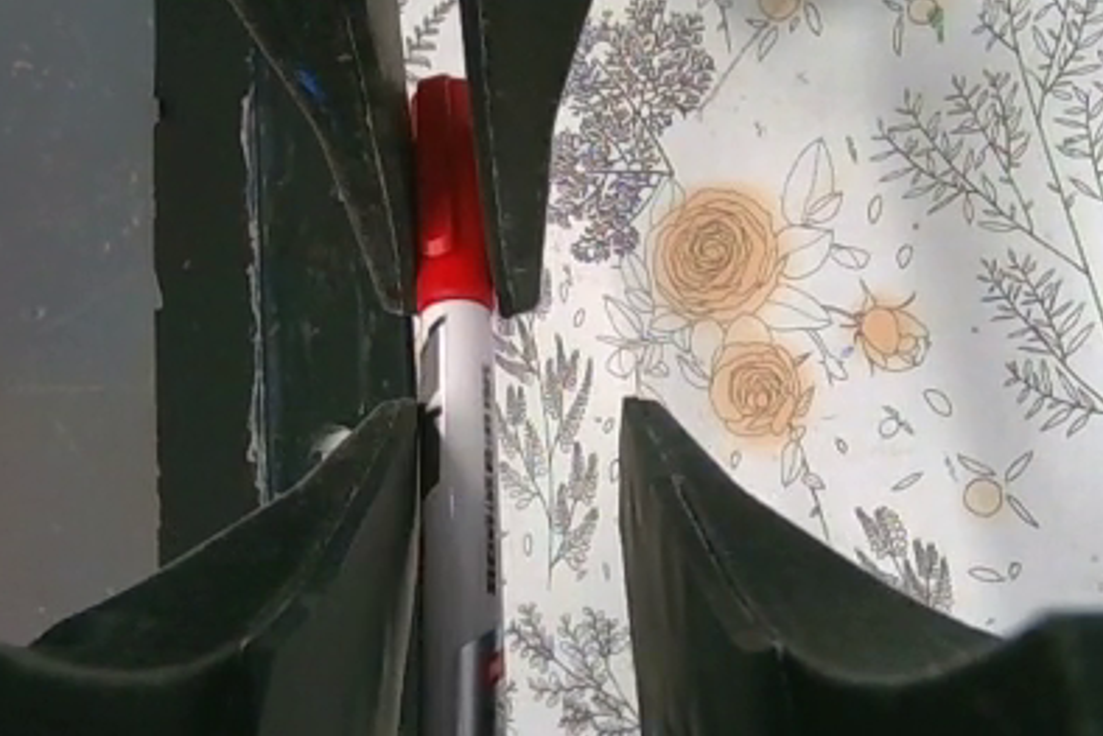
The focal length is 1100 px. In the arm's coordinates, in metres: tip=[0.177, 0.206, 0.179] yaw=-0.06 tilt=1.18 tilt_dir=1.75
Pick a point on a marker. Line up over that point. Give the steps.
Marker: pixel (457, 720)
Where the gripper would land: (519, 425)
Gap right in the picture: about 0.005 m, ignoring height (the point only appears left of the landing spot because of the viewpoint)
Gap up in the picture: about -0.035 m
Picture right, in the arm's axes = (cos(yaw), sin(yaw)) = (cos(-0.06), sin(-0.06)) = (0.998, -0.060)
Picture up, in the arm's axes = (-sin(yaw), cos(yaw)) = (0.060, 0.998)
Move = gap right * picture right + gap up * picture up = 0.005 * (0.998, -0.060) + (-0.035) * (0.060, 0.998) = (0.003, -0.035) m
Target = tip + move = (0.177, 0.206) + (0.003, -0.035) = (0.180, 0.171) m
Distance to move = sqrt(0.003^2 + (-0.035)^2) = 0.035 m
Lined up before the move (within 0.02 m)? 0.035 >= 0.02, so no
